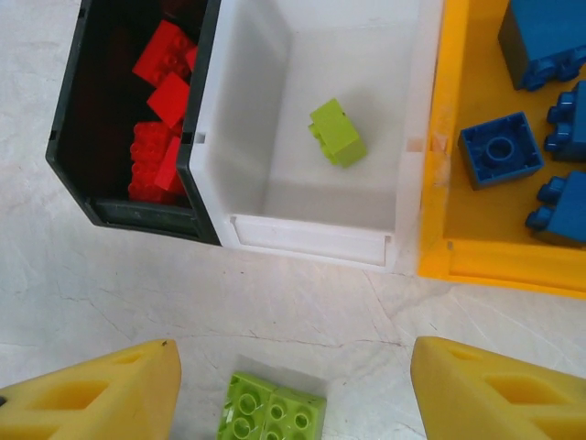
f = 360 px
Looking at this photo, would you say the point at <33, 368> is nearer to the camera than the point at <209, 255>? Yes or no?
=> No
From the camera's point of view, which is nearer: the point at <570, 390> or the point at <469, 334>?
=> The point at <570, 390> is closer.
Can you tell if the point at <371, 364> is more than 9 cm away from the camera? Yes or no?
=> Yes
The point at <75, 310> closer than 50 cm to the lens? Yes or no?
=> Yes
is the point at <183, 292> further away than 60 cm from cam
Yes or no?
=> No
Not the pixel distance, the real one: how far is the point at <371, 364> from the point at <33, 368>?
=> 30.7 cm
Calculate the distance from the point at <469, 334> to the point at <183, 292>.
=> Close to 20.0 cm.
